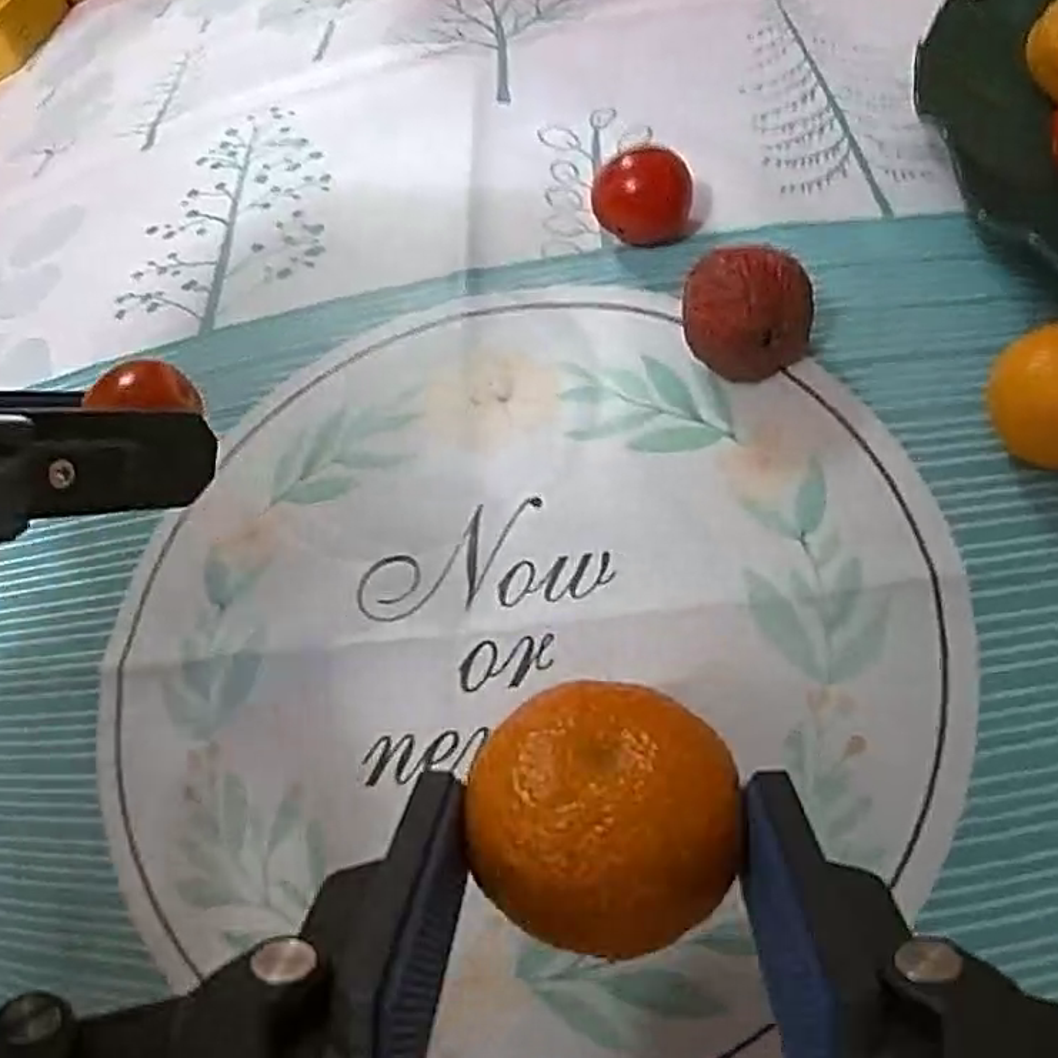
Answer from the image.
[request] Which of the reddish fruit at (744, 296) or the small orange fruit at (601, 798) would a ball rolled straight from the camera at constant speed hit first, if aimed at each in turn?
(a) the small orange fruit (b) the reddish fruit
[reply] (a)
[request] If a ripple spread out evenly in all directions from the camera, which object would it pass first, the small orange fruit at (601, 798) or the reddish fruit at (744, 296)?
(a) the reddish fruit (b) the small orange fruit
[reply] (b)
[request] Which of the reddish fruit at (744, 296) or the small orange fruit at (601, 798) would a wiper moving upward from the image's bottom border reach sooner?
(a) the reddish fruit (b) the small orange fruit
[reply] (b)
